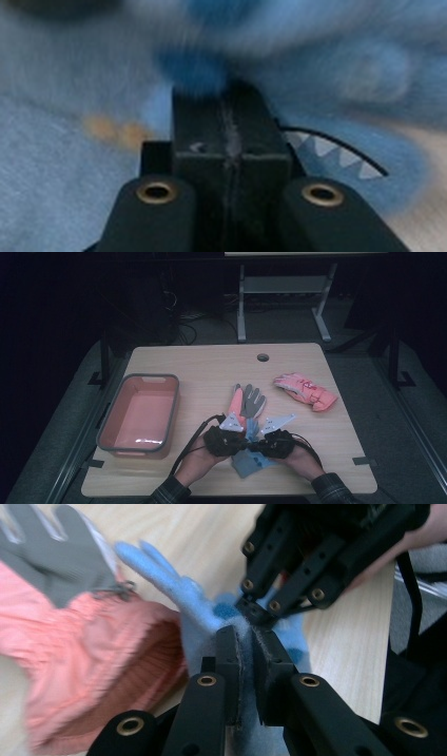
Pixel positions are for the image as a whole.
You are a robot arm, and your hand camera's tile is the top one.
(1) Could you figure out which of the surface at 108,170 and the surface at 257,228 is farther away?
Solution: the surface at 108,170
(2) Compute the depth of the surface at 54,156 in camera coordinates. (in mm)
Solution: approximately 134 mm
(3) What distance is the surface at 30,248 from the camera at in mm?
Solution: approximately 124 mm
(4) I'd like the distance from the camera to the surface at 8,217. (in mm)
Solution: approximately 128 mm
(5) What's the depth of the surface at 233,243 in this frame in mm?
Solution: approximately 76 mm
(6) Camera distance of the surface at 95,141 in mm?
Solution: approximately 135 mm
